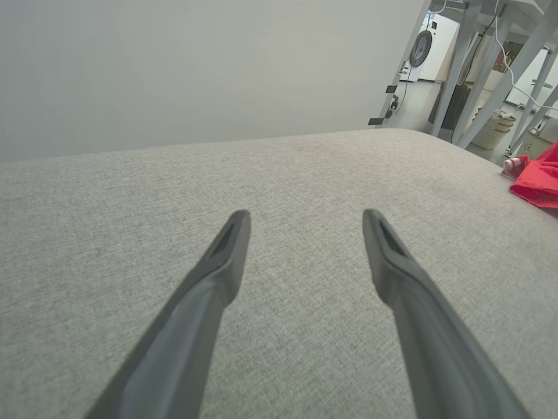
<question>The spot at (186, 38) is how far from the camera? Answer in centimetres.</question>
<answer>42.8 centimetres.</answer>
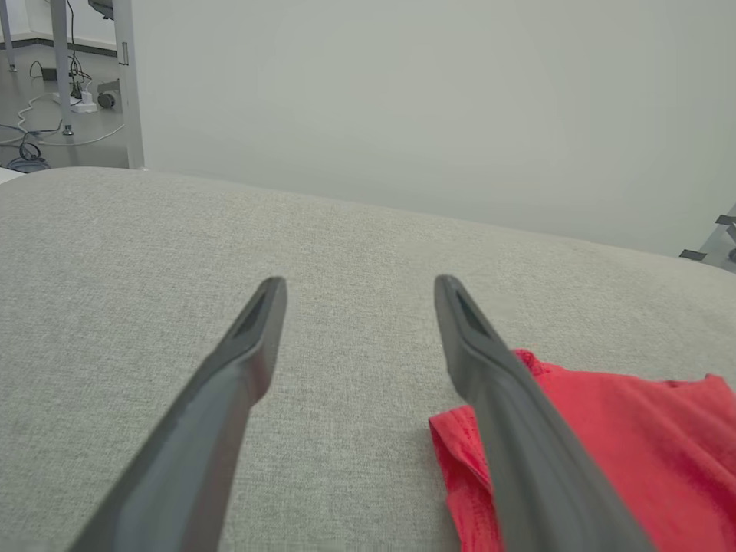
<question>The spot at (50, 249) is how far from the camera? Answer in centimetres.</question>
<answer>27.8 centimetres.</answer>
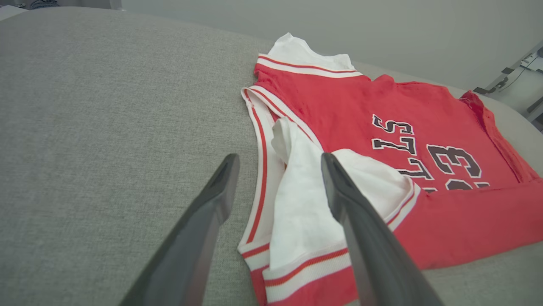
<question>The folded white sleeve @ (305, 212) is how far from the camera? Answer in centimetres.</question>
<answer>14.6 centimetres.</answer>
